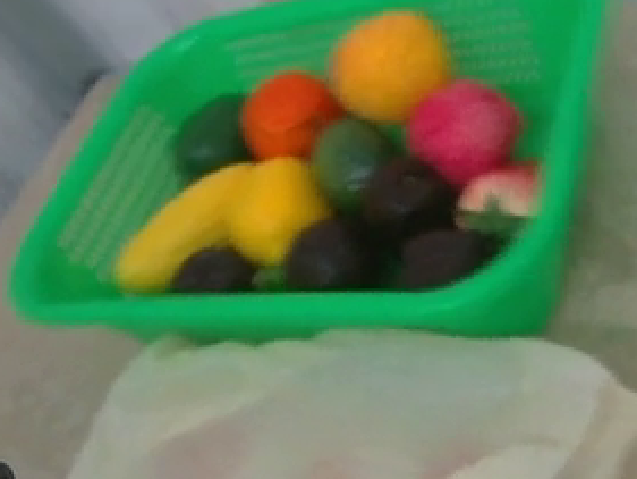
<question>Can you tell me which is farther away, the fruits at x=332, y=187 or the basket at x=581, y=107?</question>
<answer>fruits</answer>
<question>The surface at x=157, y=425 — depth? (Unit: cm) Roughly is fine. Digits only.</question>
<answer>54</answer>
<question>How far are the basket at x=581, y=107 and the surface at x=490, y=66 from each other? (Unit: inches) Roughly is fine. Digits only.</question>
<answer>6</answer>
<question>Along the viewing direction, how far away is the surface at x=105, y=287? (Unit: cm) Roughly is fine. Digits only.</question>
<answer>63</answer>
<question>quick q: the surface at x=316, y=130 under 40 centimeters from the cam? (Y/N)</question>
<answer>N</answer>
